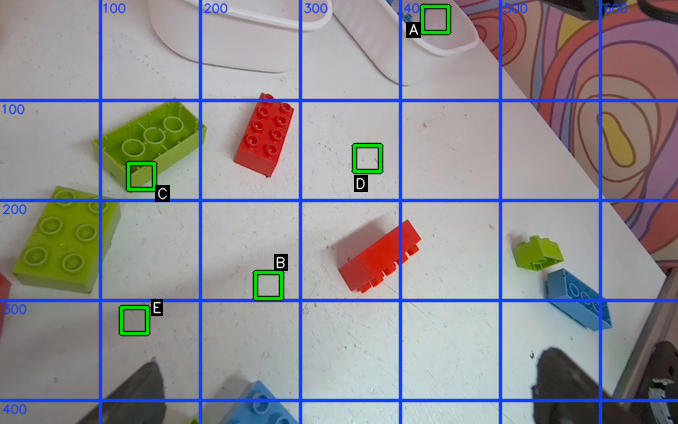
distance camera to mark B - 0.23 m
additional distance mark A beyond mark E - 0.30 m
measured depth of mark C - 0.20 m
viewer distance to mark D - 0.33 m
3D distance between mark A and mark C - 0.46 m
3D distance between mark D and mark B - 0.16 m
